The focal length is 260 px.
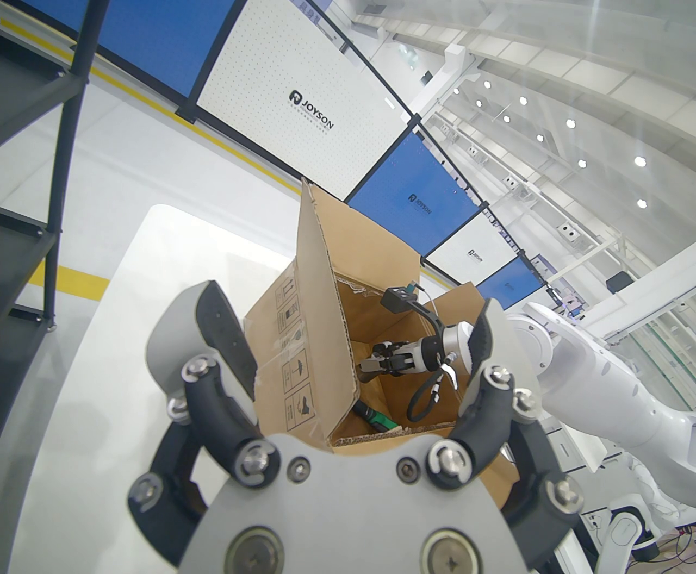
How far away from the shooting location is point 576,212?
17.789 ft

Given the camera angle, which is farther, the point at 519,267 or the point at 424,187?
the point at 519,267

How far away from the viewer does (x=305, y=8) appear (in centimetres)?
165.4

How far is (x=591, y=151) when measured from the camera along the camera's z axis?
4.779 metres

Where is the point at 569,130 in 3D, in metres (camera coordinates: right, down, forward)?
(4.296, -3.156, 4.898)

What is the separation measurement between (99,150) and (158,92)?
1.057 metres

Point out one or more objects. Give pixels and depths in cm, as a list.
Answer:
- green handle (375, 418): 46.1 cm
- box (321, 326): 22.5 cm
- white desk (136, 326): 31.5 cm

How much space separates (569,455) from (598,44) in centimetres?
576.7

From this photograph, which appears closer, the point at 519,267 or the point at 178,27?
the point at 178,27

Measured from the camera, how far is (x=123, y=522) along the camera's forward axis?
8.12 inches

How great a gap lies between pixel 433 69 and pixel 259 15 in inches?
226.93

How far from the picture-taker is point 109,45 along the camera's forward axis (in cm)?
161.1

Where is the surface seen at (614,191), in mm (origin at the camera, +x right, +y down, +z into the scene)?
(5198, -1937, 4838)

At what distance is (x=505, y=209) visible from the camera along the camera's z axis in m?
5.795

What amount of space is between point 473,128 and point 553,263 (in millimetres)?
3815

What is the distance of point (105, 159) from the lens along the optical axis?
121.8 centimetres

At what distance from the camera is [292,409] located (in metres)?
0.264

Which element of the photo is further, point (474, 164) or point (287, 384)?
point (474, 164)
